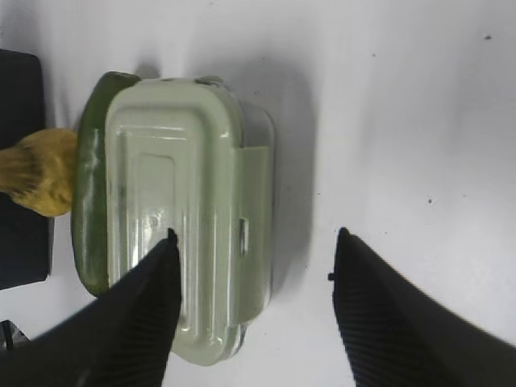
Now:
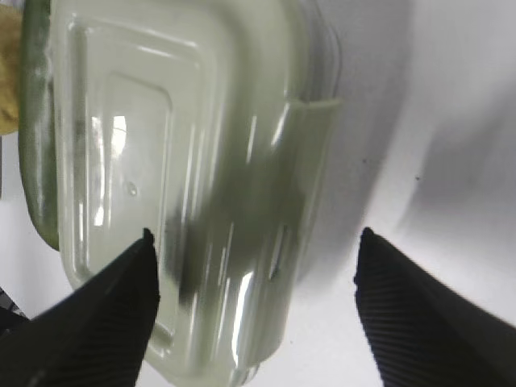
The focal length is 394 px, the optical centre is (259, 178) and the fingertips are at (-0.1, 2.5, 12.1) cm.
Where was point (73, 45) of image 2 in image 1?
[119, 143]
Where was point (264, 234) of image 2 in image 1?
[230, 225]
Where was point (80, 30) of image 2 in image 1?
[123, 134]
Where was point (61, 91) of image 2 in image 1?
[111, 171]
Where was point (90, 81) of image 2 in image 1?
[129, 162]
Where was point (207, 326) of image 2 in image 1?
[207, 297]
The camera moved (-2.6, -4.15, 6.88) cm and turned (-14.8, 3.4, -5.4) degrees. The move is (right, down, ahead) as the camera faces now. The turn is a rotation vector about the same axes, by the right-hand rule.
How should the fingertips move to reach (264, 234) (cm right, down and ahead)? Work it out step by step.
Same point in image 1: (230, 225)
Lens distortion: small
With the camera's turn undone = (230, 225) rotated by (14.8, -3.4, 5.4) degrees = (207, 119)
Shift in y = 119 − 234 = -115 px
Pixels from centre = 119 − 178 = -59 px
Depth = (focal length × move down − pixels from centre × move ahead) / shift = (394 × (-4.15) − (-59) × 6.88) / (-115) = (-1635.1 − (-405.92)) / (-115) = -1229.18 / (-115) = 10.7 cm
Right of the camera = (x − centre x) × depth / focal length = (264 − 259) × 10.7 / 394 = 0.1 cm
Down from the camera = (y − centre y) × depth / focal length = (234 − 178) × 10.7 / 394 = 1.5 cm
From the fingertips = (right, down, depth) − fingertips = (0.1, 1.5, 10.7) − (-0.1, 2.5, 12.1) = (0.2, -1.0, -1.4) cm
Between the fingers? maybe
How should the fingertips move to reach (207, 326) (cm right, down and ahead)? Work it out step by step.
Same point in image 1: (207, 297)
Lens distortion: small
With the camera's turn undone = (207, 297) rotated by (14.8, -3.4, 5.4) degrees = (180, 186)
Shift in y = 186 − 326 = -140 px
Pixels from centre = 186 − 178 = 8 px
Depth = (focal length × move down − pixels from centre × move ahead) / shift = (394 × (-4.15) − 8 × 6.88) / (-140) = (-1635.1 − 55.04) / (-140) = -1690.14 / (-140) = 12.1 cm
Right of the camera = (x − centre x) × depth / focal length = (207 − 259) × 12.1 / 394 = -1.6 cm
Down from the camera = (y − centre y) × depth / focal length = (326 − 178) × 12.1 / 394 = 4.5 cm
From the fingertips = (right, down, depth) − fingertips = (-1.6, 4.5, 12.1) − (-0.1, 2.5, 12.1) = (-1.5, 2.0, 0.0) cm
Between the fingers? maybe
